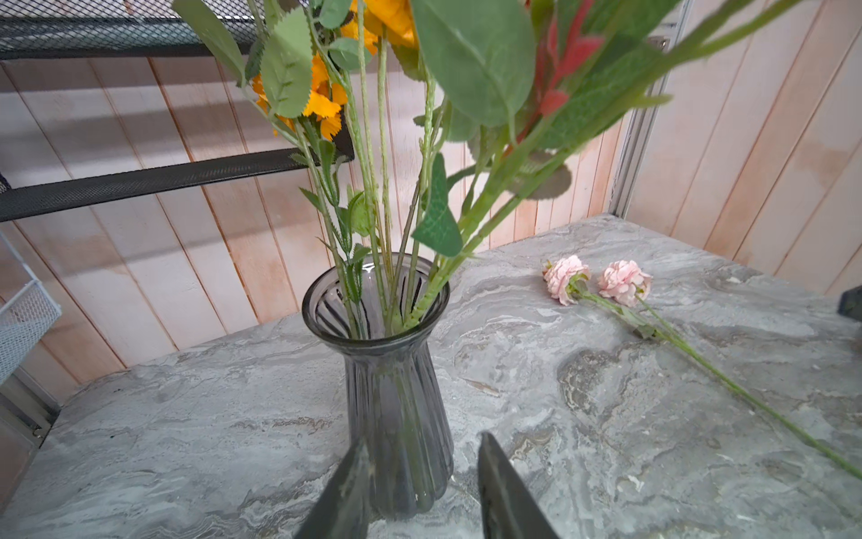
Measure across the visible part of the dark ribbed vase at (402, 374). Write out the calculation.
Real span ≈ 19.9 cm
Endpoints: (363, 267), (445, 489)
Span in the image = √((445 - 363)² + (489 - 267)²) = 237 px
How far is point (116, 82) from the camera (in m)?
0.337
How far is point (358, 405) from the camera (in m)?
0.225
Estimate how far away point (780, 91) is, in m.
0.521
